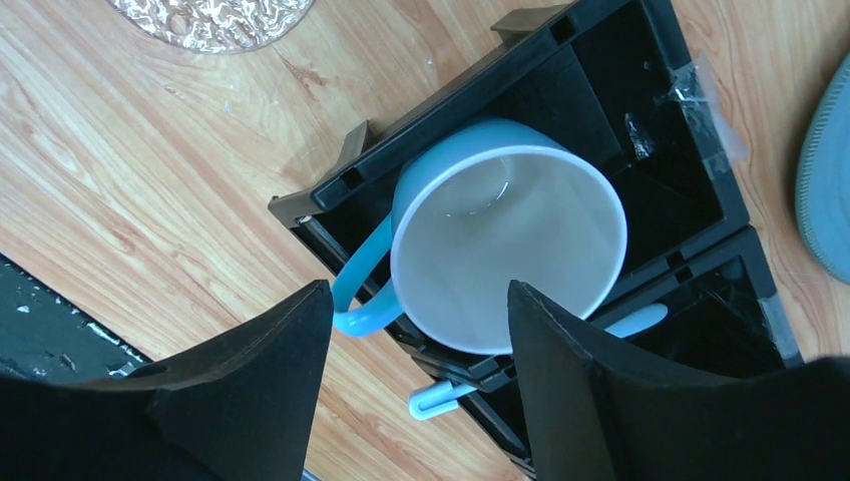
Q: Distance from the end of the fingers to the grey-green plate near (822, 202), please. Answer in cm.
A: 26.7 cm
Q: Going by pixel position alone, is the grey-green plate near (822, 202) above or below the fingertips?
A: above
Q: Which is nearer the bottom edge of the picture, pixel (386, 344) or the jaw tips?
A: pixel (386, 344)
